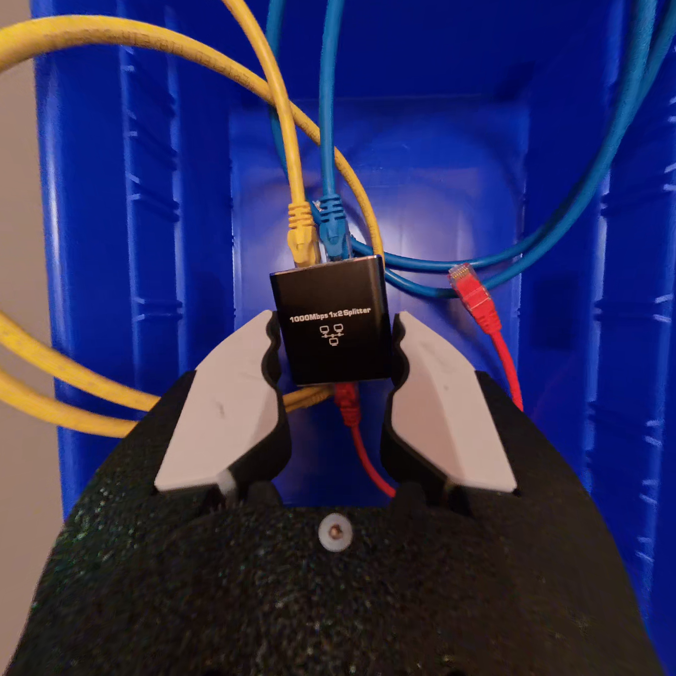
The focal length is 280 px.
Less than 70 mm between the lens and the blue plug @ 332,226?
Nope.

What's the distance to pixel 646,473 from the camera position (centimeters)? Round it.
11 cm.

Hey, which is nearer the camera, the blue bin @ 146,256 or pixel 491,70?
The blue bin @ 146,256.

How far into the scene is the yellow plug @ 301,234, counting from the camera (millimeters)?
125 mm.

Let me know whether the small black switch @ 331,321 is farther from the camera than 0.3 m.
Nope.

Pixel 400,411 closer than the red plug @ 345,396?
Yep.

